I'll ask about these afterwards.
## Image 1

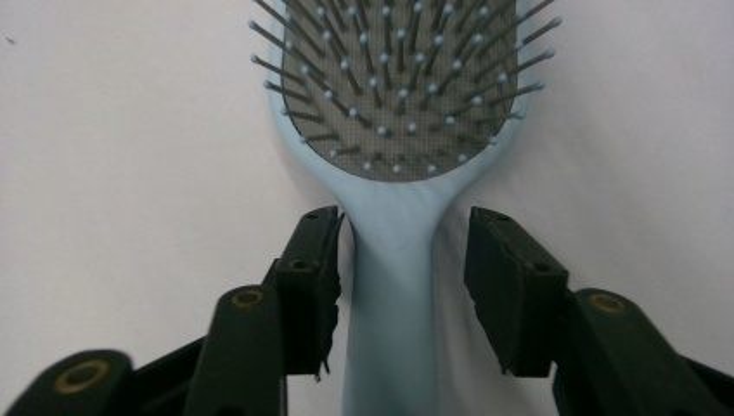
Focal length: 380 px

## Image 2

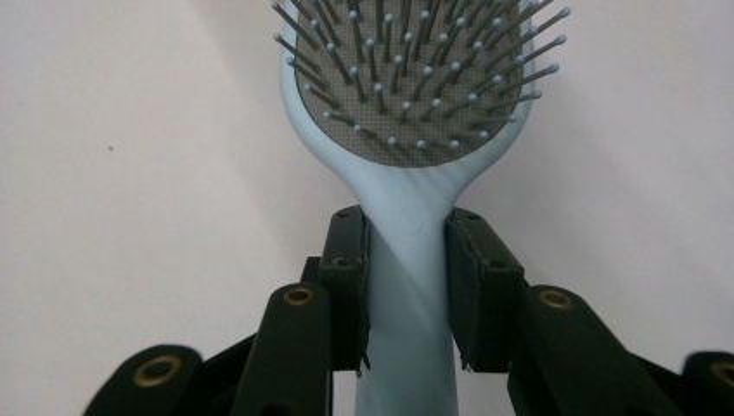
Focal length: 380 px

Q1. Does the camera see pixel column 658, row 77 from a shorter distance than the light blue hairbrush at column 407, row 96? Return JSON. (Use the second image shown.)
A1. {"estimate": false}

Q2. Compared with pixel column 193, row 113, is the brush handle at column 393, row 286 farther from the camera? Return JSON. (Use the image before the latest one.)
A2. {"estimate": false}

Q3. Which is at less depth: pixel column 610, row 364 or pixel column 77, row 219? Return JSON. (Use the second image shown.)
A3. {"estimate": "pixel column 610, row 364"}

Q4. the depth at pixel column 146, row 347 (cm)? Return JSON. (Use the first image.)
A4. {"estimate_cm": 11.5}

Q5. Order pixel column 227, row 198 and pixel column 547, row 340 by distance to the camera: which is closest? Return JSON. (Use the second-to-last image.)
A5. {"estimate": "pixel column 547, row 340"}

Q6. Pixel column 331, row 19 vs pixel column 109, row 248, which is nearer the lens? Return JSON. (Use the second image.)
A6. {"estimate": "pixel column 331, row 19"}

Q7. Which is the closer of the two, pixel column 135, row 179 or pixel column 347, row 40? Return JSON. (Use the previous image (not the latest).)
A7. {"estimate": "pixel column 347, row 40"}

